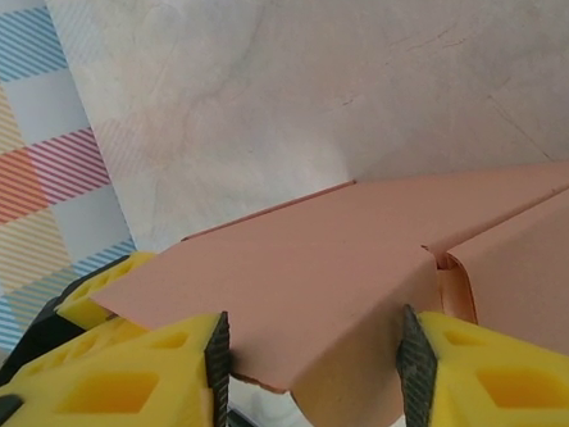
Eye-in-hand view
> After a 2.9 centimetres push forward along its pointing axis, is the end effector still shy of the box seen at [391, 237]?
Yes.
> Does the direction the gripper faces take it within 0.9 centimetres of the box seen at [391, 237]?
No.
